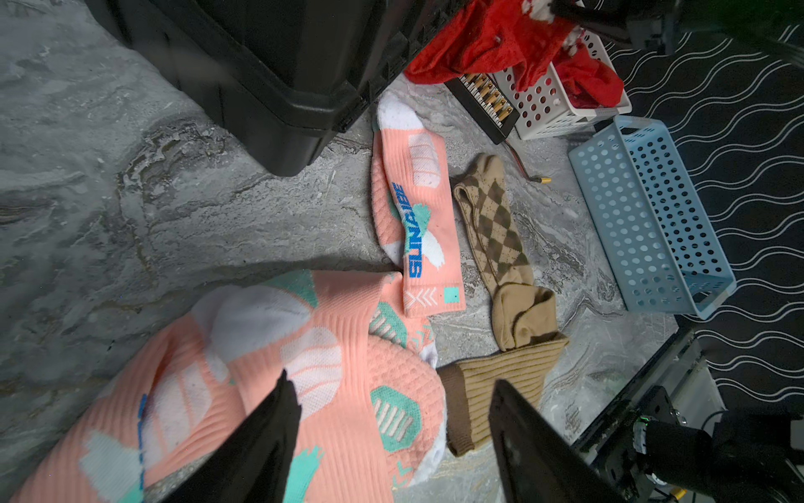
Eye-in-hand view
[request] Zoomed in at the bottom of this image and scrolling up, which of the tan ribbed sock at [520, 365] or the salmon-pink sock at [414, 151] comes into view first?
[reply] The tan ribbed sock.
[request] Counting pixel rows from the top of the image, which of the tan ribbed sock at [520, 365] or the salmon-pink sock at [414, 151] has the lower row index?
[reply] The salmon-pink sock.
